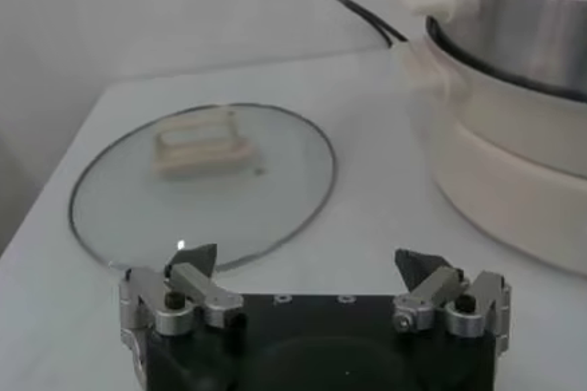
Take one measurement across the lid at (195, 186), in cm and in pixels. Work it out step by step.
Actual size ≈ 27.1 cm
Endpoints: (75, 186), (333, 186)
Size in the image = 333 - 75 = 258 px
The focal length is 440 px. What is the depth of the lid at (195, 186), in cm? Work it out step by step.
Distance from the camera = focal length · actual size / size in the image = 440 · 27.1 / 258 = 46.2 cm
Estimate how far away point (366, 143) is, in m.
0.468
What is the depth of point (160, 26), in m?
0.630
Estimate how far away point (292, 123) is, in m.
0.514
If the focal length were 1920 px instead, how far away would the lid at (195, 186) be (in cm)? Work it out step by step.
Distance from the camera = focal length · actual size / size in the image = 1920 · 27.1 / 258 = 201.7 cm
